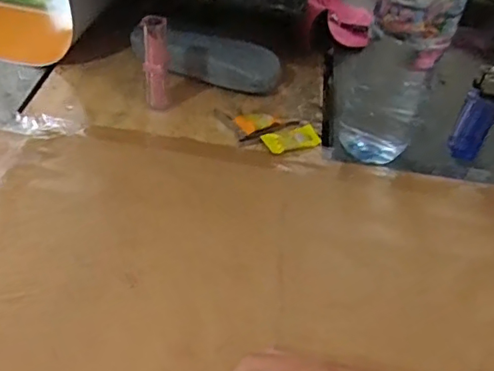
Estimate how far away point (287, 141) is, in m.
0.482
